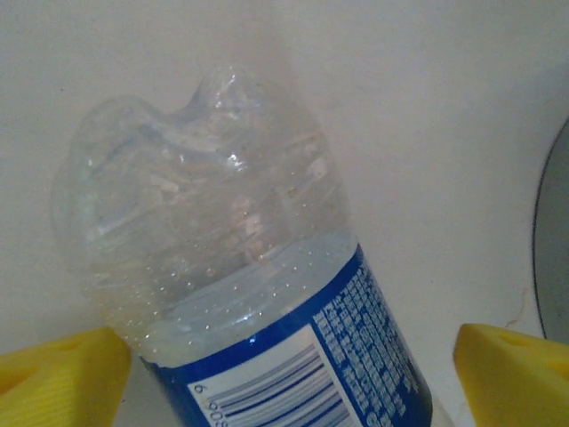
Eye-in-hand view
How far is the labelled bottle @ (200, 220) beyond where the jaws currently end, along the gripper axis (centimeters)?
2.4 cm.

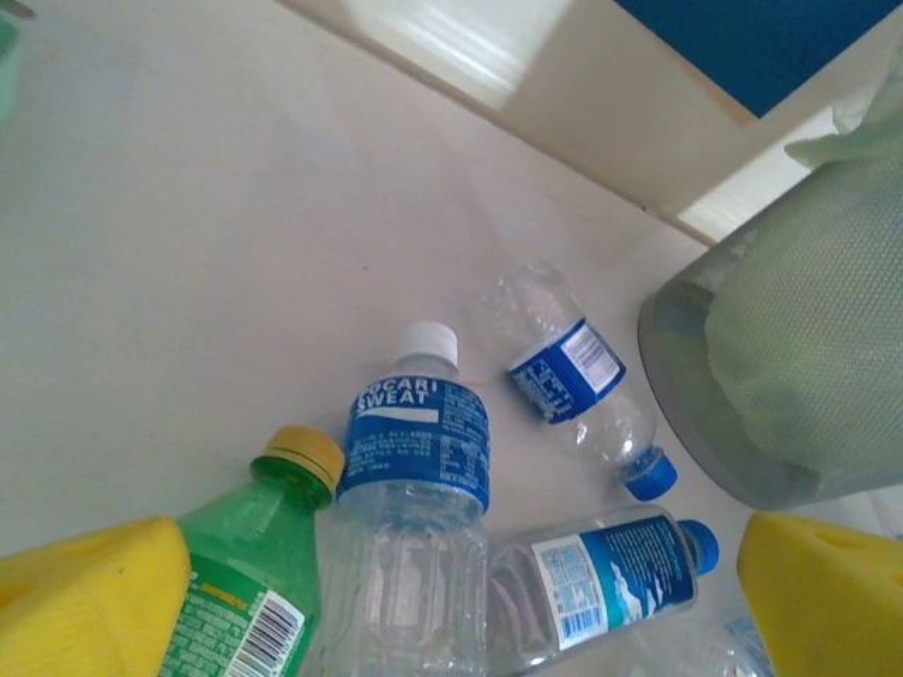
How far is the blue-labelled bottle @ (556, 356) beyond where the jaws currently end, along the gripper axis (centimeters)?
20.4 cm.

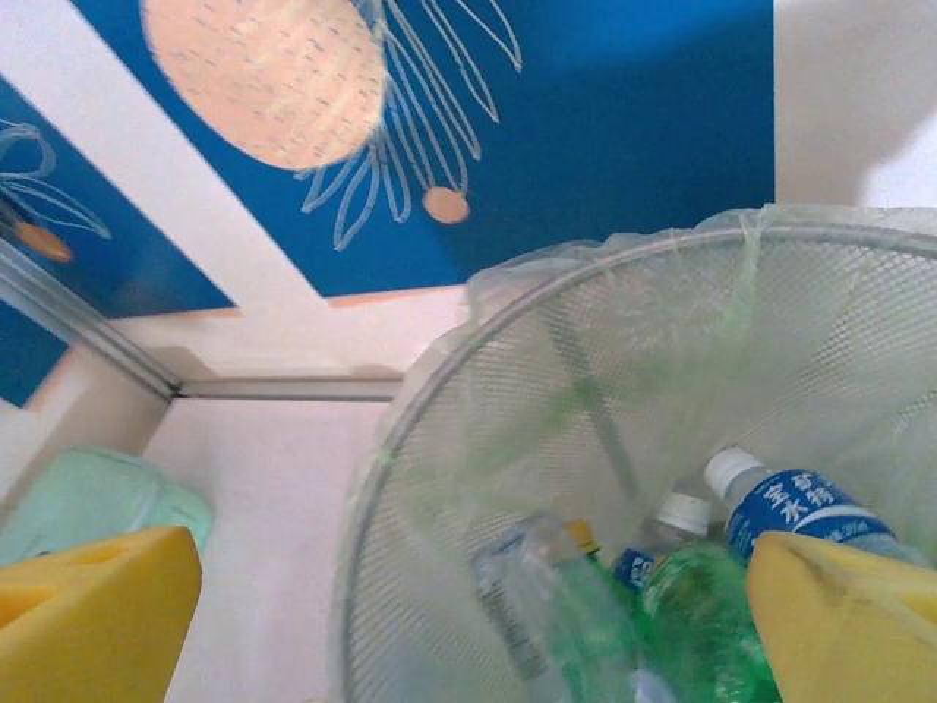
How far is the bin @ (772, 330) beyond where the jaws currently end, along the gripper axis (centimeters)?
16.1 cm.

